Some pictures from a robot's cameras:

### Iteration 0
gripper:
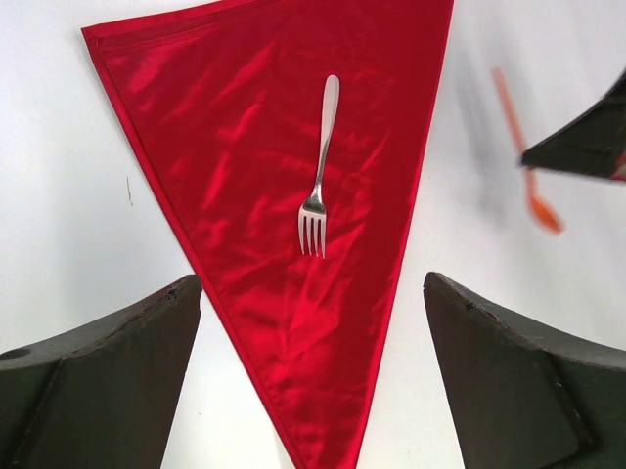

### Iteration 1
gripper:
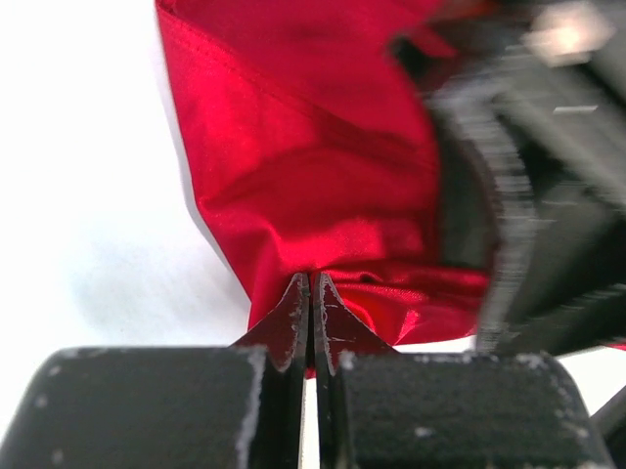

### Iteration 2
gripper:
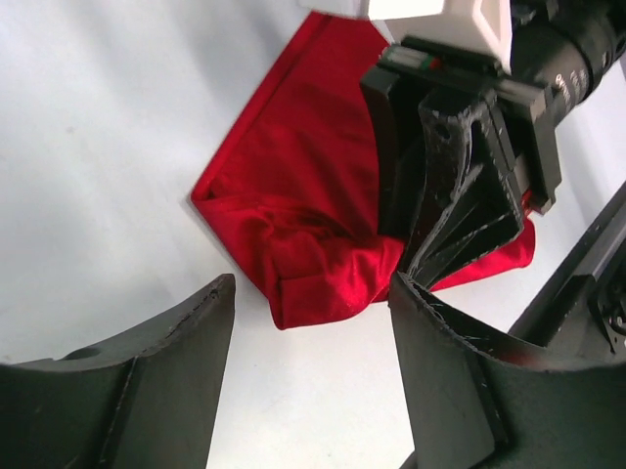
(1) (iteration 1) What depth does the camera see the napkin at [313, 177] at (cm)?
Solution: 16.9 centimeters
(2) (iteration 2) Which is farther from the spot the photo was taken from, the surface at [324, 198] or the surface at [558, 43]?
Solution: the surface at [324, 198]
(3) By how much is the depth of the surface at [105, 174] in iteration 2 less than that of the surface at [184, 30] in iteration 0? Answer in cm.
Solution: 18.3 centimeters
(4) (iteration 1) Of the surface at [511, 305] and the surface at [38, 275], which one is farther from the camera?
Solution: the surface at [38, 275]
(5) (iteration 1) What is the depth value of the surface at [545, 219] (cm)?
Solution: 9.6 centimeters
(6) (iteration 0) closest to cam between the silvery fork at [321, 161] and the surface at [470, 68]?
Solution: the silvery fork at [321, 161]
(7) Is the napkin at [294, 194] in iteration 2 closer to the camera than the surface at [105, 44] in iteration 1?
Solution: no
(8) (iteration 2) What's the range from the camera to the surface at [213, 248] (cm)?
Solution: 18.6 centimeters
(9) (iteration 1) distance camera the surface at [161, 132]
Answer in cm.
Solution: 15.7 centimeters
